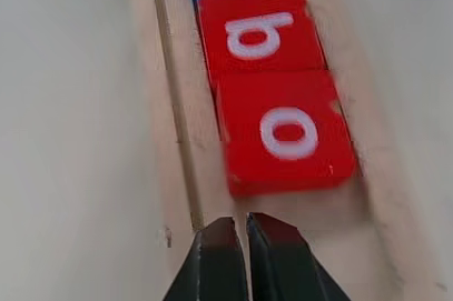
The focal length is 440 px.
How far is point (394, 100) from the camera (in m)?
0.128
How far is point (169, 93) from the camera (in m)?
0.124
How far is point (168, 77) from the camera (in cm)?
12.6
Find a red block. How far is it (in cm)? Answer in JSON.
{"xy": [286, 141], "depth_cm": 10.8}
